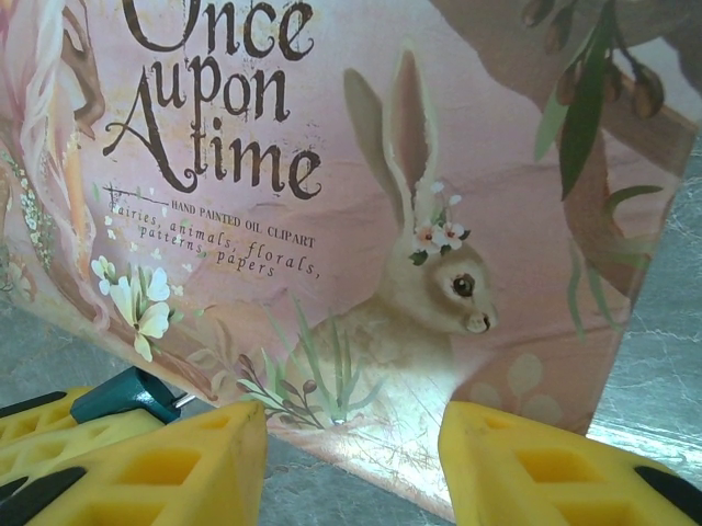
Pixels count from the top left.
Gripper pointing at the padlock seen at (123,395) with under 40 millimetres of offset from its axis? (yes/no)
no
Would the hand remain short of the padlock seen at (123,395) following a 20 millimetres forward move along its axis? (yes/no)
yes
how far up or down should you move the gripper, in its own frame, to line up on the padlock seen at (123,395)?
30 millimetres down
